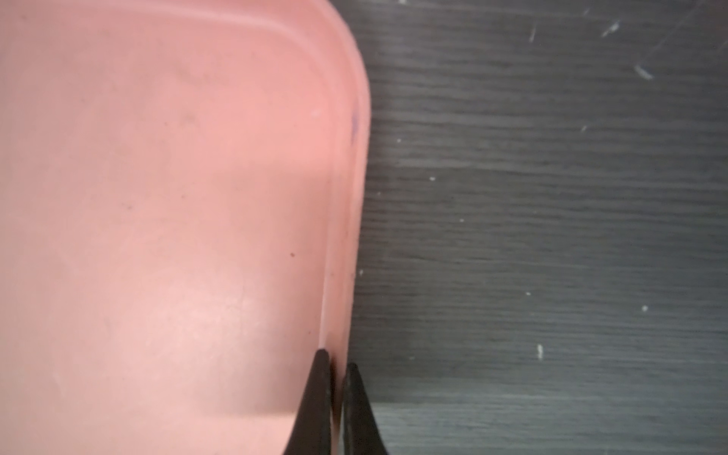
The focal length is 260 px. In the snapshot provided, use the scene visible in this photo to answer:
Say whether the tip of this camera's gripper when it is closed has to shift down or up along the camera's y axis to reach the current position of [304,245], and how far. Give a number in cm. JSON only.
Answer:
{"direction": "up", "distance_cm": 4.5}

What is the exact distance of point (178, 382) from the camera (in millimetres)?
95

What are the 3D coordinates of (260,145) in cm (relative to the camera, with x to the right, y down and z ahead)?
(-2.8, -2.6, 8.3)

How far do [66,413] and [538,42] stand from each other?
0.208 metres

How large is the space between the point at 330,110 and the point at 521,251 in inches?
3.28

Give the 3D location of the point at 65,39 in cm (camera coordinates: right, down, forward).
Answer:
(-8.4, -5.3, 7.6)

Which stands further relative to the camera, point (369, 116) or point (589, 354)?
point (589, 354)

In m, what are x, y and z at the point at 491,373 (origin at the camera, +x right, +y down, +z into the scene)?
(0.058, 0.054, 0.102)

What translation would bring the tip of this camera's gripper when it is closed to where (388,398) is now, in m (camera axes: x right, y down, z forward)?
(0.017, 0.014, 0.009)

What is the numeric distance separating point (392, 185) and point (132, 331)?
10.5cm

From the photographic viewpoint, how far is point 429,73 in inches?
3.25

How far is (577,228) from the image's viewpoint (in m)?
0.093

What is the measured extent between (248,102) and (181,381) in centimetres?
9.7

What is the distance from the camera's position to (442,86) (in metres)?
0.083

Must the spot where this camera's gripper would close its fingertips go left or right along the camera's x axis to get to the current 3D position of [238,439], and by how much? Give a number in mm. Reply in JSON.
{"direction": "left", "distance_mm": 42}

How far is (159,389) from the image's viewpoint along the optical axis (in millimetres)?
95

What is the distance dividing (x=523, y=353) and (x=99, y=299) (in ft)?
0.522

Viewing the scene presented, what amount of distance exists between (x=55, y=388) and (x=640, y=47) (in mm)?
232

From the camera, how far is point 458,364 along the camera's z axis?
0.333 ft

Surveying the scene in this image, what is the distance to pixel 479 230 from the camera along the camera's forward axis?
92 mm

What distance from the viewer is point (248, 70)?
0.079 metres

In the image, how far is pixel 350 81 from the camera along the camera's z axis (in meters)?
0.077

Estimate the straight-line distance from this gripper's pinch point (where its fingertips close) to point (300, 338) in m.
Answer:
0.021
